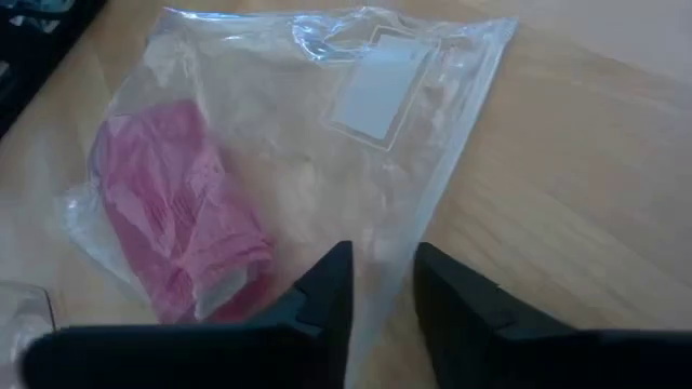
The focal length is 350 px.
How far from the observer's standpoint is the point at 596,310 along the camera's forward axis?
84 millimetres

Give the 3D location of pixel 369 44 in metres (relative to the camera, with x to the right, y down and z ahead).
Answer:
(0.009, -0.066, 0.153)

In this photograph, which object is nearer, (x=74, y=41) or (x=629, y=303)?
(x=629, y=303)

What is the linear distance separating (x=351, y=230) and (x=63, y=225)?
0.772ft

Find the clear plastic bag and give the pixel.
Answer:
(323,141)

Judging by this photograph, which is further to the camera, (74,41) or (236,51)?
(74,41)

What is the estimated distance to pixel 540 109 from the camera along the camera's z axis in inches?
4.22

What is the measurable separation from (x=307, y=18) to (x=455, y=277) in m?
0.16

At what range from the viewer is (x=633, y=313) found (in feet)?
0.27

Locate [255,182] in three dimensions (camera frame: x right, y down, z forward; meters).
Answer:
(-0.043, -0.006, 0.161)

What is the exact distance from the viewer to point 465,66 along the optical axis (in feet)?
0.41

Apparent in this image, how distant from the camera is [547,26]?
11.5 centimetres

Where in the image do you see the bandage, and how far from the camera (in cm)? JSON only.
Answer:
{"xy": [177, 211], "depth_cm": 16.4}

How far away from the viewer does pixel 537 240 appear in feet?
0.31

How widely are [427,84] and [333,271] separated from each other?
8.3 centimetres

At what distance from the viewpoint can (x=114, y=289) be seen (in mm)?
191

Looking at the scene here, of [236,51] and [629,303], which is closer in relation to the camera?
[629,303]

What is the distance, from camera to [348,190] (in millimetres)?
132

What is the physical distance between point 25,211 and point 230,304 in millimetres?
264
